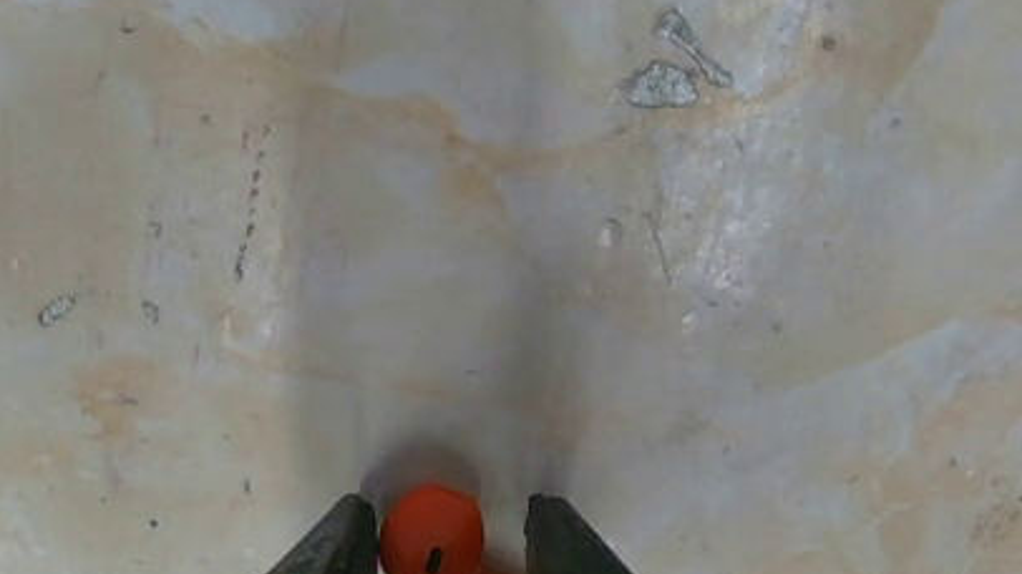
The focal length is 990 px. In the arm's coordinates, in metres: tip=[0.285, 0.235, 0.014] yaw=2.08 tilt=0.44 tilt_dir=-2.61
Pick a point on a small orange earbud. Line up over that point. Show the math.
Small orange earbud: at (434, 534)
Where the gripper would land: (455, 512)
Gap right in the image ≈ -0.004 m
Gap up in the image ≈ -0.001 m
Image right, in the arm's axes = (cos(yaw), sin(yaw)) = (cos(2.08), sin(2.08)) = (-0.487, 0.873)
Image up, in the arm's axes = (-sin(yaw), cos(yaw)) = (-0.873, -0.487)
Move = gap right × image right + gap up × image up = -0.004 × (-0.487, 0.873) + (-0.001) × (-0.873, -0.487) = (0.003, -0.003) m
Target = tip + move = (0.285, 0.235) + (0.003, -0.003) = (0.288, 0.232) m
Distance to move = √(0.003² + (-0.003)²) = 0.004 m
Lined up already (within 0.02 m)? 0.004 < 0.02, so yes
